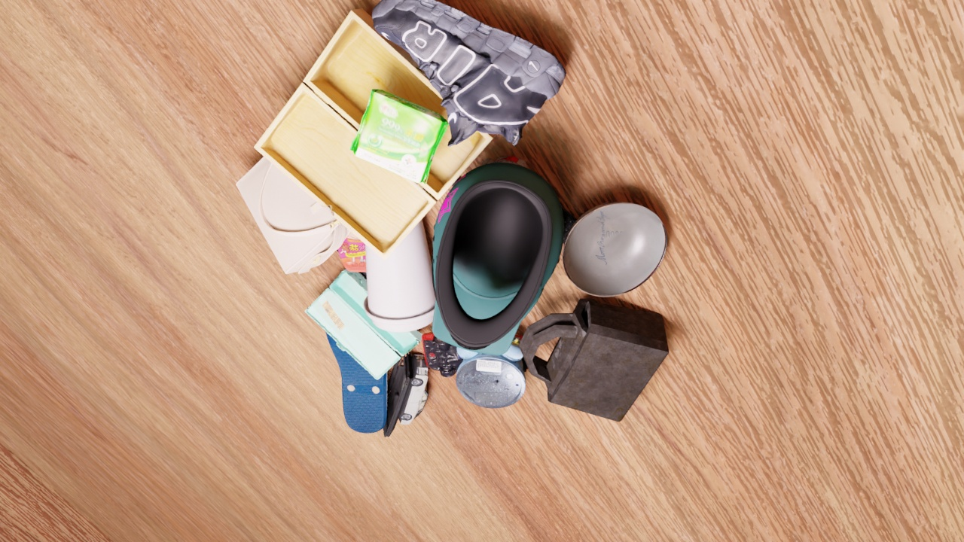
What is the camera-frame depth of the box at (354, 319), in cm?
124.3
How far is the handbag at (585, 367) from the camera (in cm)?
109.6
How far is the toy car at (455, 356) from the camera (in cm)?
121.2
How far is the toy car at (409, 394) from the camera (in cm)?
133.1
